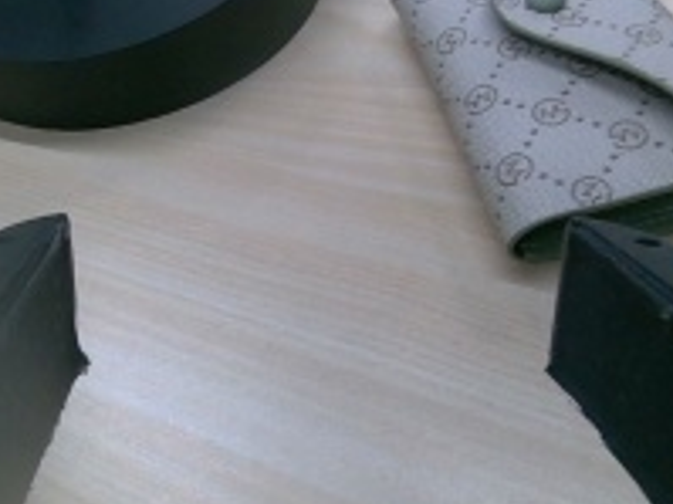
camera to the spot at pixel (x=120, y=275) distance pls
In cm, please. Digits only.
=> 19.6
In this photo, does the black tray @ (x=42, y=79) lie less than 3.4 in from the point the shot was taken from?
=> no
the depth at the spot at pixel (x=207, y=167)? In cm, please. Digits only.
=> 21.5
